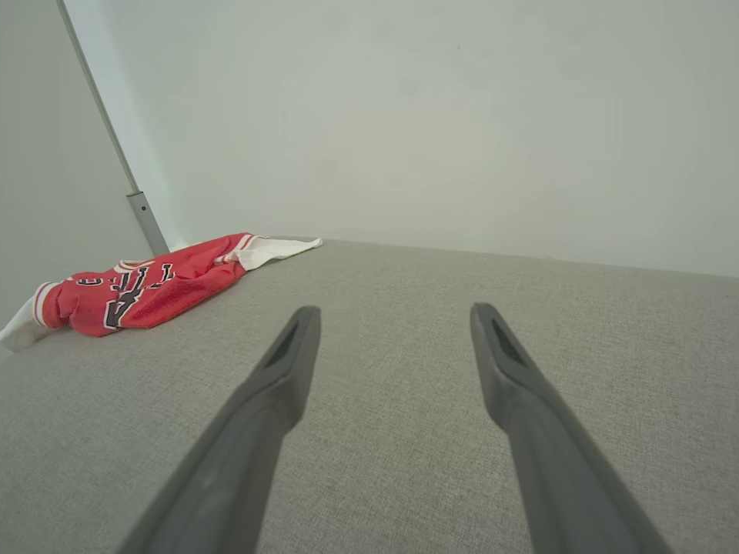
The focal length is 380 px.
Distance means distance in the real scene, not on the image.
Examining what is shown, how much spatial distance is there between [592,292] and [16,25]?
1.202 m

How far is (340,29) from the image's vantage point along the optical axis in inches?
24.03

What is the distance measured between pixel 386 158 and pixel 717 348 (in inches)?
21.70

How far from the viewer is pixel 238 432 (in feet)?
0.223

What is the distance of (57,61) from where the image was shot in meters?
0.884

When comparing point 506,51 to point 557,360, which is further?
point 506,51

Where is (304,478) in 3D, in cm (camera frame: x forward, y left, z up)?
(20.8, 3.5, -11.0)

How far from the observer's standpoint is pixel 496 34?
1.592 feet

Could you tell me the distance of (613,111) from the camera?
1.459ft

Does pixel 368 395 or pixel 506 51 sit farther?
pixel 506 51

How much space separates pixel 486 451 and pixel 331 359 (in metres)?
0.130

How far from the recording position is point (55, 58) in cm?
88.0

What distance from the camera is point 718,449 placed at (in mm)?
165

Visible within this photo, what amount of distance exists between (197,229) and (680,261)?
112.2cm

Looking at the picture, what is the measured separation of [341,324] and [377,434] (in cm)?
11.7

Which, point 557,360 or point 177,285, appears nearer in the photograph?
point 557,360

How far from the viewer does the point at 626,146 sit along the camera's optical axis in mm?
452

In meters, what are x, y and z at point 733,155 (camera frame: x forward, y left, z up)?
(0.392, -0.428, 0.144)

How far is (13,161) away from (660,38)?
3.926 feet

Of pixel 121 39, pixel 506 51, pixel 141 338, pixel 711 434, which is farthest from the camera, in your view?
pixel 121 39

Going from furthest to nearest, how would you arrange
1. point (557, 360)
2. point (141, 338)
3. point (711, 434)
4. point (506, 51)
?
point (506, 51) → point (141, 338) → point (557, 360) → point (711, 434)

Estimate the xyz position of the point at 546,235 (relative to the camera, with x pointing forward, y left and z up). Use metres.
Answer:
(0.565, -0.277, 0.066)

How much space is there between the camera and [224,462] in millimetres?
63
